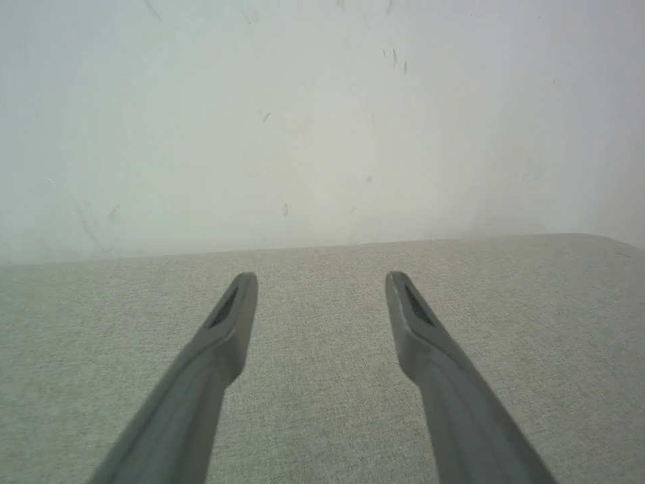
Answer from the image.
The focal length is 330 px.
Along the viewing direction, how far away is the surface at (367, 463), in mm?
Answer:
168
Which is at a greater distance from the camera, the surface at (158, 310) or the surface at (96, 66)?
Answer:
surface at (96, 66)
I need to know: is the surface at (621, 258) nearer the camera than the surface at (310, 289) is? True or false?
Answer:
False
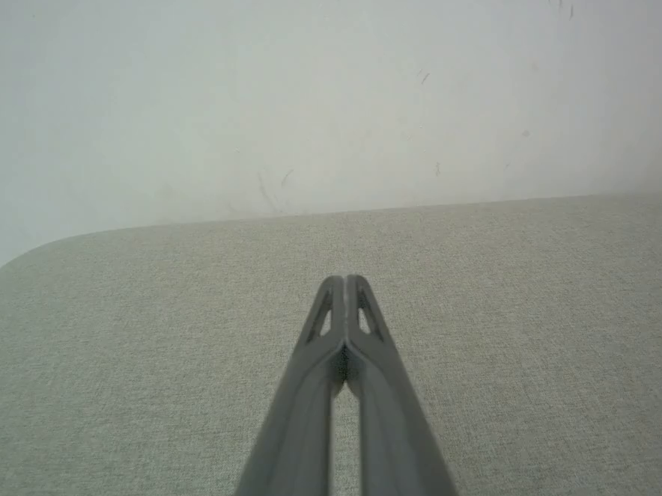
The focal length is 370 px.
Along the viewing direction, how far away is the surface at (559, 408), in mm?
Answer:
197
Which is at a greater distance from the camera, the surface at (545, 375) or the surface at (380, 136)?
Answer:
surface at (380, 136)
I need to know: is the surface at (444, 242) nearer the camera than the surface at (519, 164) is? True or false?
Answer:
True
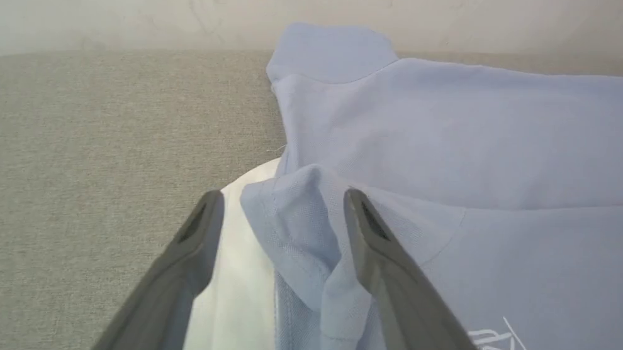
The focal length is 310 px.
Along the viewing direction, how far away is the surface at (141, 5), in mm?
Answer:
383
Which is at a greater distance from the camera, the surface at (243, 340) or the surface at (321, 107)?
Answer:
surface at (321, 107)
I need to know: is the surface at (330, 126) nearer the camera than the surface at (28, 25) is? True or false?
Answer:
True
